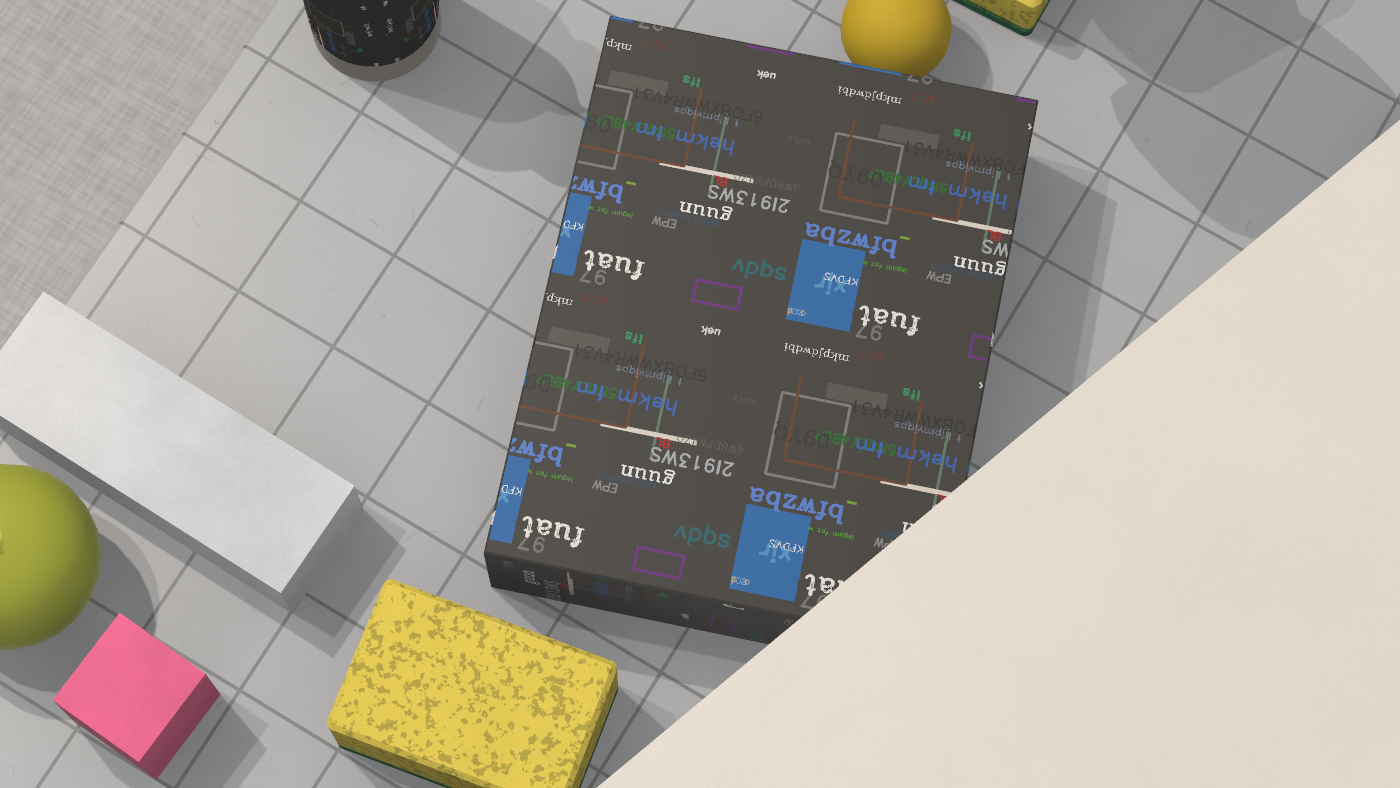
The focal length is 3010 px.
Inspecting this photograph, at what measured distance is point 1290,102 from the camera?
1180mm

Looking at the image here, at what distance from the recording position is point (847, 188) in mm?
1109

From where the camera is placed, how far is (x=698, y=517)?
107.2 cm

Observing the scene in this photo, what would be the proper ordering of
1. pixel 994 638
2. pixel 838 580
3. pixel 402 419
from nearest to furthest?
pixel 994 638, pixel 838 580, pixel 402 419

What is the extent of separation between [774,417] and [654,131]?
0.388ft

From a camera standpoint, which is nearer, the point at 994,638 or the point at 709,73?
the point at 994,638

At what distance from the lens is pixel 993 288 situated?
1098 millimetres

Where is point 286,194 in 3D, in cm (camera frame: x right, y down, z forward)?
(-16.0, -7.7, 116.3)

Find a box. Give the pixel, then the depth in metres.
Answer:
[755, 329], 1.093 metres

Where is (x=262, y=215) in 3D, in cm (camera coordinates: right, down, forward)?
(-16.9, -6.9, 116.0)

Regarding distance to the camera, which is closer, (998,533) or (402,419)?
(998,533)

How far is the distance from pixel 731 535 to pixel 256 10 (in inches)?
37.05

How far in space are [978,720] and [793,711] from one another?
3.0 cm

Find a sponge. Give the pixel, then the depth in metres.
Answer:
(470, 697), 1.066 metres

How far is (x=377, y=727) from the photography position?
41.81 inches

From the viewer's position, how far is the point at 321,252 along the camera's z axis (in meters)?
1.16

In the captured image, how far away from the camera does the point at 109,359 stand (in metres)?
1.11

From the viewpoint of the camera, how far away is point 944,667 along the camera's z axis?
489mm

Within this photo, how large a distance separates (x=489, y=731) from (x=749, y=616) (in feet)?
0.33
